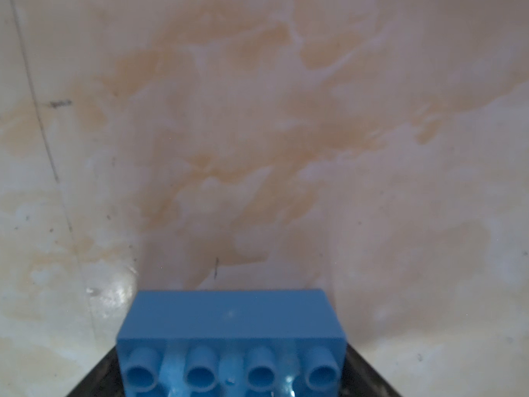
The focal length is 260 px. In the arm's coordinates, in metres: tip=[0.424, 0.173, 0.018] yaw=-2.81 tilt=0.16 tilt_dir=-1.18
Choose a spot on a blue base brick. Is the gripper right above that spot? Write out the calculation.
Blue base brick: pixel (257, 346)
Where the gripper would land: (231, 354)
Offset right in the picture ≈ 0.007 m
Offset up in the picture ≈ 0.021 m
Picture right, in the arm's axes = (cos(yaw), sin(yaw)) = (cos(-2.81), sin(-2.81)) = (-0.946, -0.326)
Picture up, in the arm's axes = (-sin(yaw), cos(yaw)) = (0.326, -0.946)
Move = offset right × picture right + offset up × picture up = 0.007 × (-0.946, -0.326) + 0.021 × (0.326, -0.946) = (0.000, -0.022) m
New position = tip + move = (0.424, 0.173) + (0.000, -0.022) = (0.424, 0.151) m
Distance to move = √(0.000² + (-0.022)²) = 0.022 m
Lined up (within 0.02 m)? 0.022 ≥ 0.02, so no
